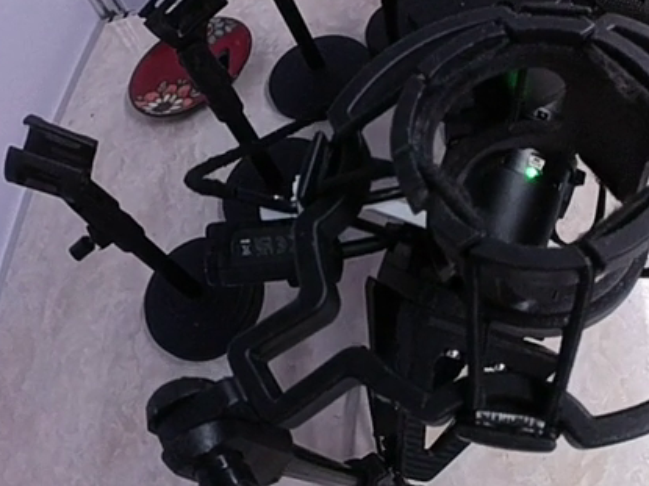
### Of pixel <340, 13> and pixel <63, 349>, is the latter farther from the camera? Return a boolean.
false

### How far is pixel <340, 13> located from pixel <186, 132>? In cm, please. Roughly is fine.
22

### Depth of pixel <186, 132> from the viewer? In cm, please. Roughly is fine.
58

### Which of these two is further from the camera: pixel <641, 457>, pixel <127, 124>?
pixel <127, 124>

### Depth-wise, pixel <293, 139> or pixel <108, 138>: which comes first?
pixel <293, 139>

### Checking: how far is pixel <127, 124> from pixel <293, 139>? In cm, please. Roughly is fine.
24

